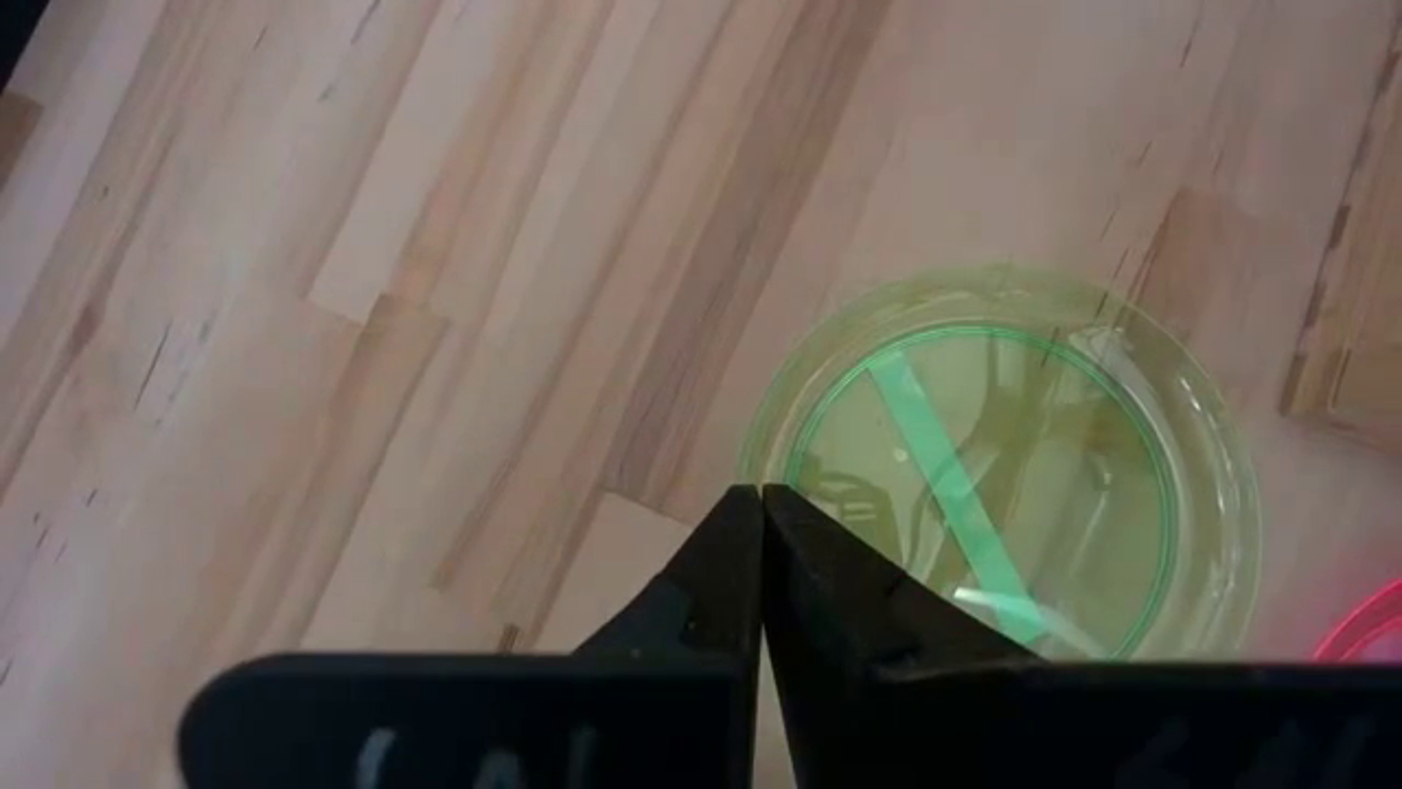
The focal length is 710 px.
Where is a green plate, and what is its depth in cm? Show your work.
Location: (1028, 474)
Endpoints: (827, 320), (1253, 588)
Size in the image = sqrt((1253 - 827)^2 + (588 - 320)^2) = 503 px
Physical size ≈ 16.0 cm
Depth = focal length * physical size / size in the image = 710 * 16.0 / 503 = 22.6 cm
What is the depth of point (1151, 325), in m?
0.230
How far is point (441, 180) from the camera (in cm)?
24.1
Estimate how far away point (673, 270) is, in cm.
23.6
